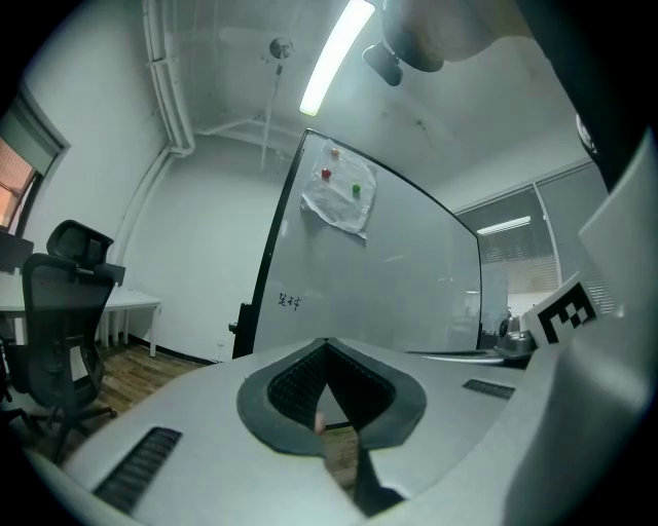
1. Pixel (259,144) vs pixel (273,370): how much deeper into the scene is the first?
203.7 centimetres
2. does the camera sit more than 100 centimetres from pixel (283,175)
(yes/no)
yes
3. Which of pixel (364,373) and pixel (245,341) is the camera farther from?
pixel (245,341)
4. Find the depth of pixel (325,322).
35.3 centimetres
